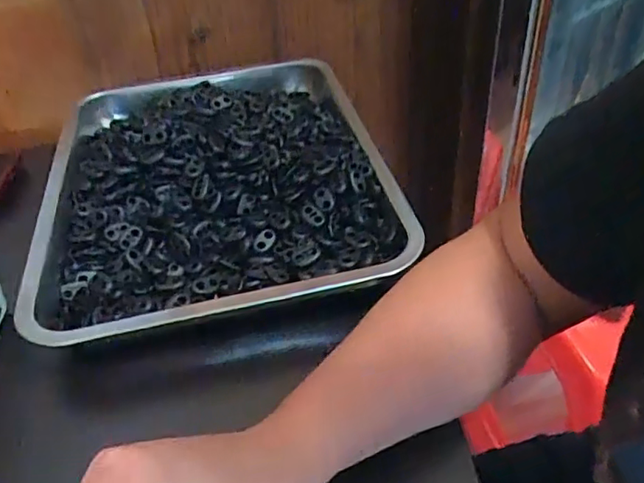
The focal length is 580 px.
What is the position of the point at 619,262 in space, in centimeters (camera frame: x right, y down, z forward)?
(19.9, 1.4, 39.0)

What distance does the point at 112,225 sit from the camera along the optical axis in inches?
17.96

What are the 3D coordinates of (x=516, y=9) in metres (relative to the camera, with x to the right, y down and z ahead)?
(0.266, -0.318, 0.799)

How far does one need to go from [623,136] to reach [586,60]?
33.64 inches

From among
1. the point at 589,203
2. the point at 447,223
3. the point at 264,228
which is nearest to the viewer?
the point at 589,203

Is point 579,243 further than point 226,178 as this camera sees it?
No

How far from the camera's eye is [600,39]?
114.3cm

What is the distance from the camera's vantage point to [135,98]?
67.3cm

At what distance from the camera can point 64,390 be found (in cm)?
39.2

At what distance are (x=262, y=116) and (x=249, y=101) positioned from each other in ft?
0.134

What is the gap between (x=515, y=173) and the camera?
97.4 cm

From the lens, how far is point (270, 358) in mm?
396

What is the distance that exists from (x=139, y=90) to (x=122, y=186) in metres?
0.256

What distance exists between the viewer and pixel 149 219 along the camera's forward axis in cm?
46.1

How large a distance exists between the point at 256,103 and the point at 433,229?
542 millimetres

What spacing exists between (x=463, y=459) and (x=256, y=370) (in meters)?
0.146

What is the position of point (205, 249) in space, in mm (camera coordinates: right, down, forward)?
(-91, 6, 453)

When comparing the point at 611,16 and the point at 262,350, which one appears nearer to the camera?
the point at 262,350

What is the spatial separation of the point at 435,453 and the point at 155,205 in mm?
284

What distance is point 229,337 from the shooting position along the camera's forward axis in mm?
387

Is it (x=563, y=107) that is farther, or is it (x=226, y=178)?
(x=563, y=107)

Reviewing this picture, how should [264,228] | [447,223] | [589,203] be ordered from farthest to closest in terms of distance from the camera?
[447,223]
[264,228]
[589,203]

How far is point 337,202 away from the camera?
0.461 m
